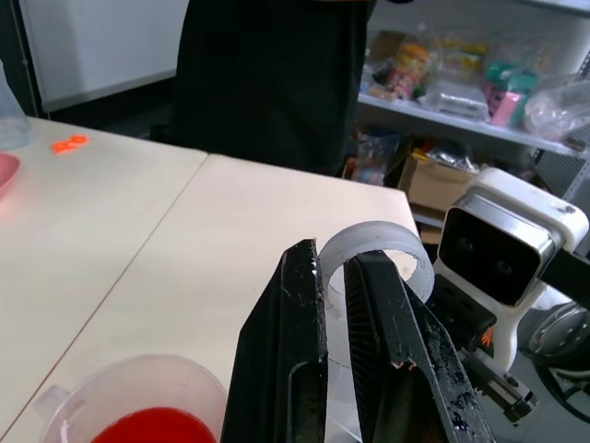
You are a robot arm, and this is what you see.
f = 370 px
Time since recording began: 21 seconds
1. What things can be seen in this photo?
There is a pale table, a black gripper, a clear container of red liquid, a second robot arm, and shelves holding bags and boxes.
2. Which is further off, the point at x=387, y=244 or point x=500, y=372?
point x=500, y=372
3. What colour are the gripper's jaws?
The gripper's jaws are black.
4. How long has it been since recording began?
It has been 21 seconds since recording began.
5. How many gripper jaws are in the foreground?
There are two gripper jaws in the foreground.
